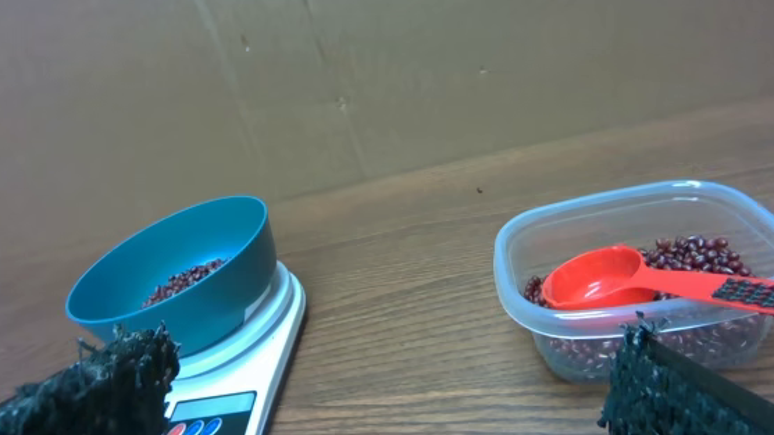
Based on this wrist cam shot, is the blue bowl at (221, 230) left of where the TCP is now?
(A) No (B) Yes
B
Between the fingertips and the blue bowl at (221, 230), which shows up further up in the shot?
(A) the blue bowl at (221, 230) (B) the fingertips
A
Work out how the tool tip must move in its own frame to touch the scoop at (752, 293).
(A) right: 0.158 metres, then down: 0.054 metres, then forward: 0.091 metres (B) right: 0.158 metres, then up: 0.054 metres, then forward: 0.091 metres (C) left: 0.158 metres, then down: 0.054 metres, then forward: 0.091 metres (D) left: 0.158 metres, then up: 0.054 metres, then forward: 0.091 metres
A
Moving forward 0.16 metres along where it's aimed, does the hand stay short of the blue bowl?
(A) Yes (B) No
A
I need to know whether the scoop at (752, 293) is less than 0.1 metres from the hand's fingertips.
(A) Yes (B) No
B
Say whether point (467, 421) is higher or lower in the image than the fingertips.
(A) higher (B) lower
B
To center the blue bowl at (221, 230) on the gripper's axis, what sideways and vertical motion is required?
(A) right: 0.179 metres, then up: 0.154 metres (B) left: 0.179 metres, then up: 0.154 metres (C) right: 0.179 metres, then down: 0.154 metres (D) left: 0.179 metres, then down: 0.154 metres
D
